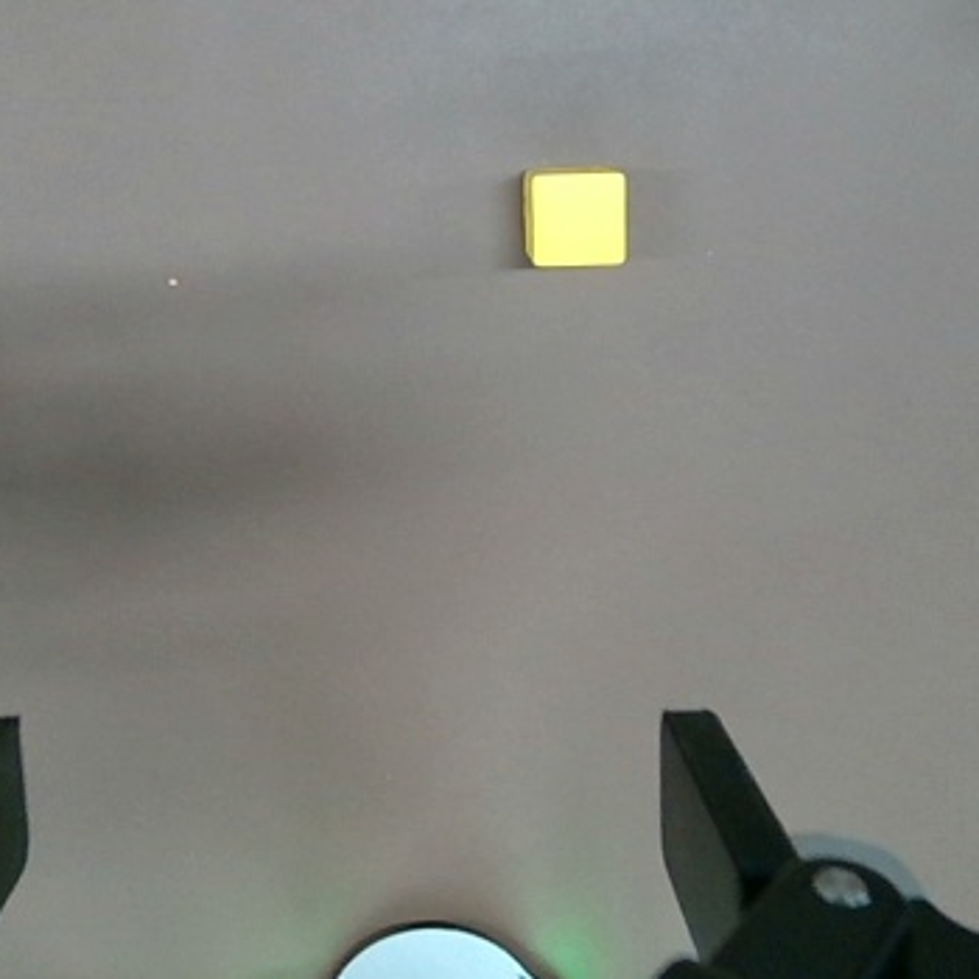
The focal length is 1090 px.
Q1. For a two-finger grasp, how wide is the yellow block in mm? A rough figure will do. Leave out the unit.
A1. 52

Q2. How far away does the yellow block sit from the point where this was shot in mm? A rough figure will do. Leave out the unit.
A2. 576

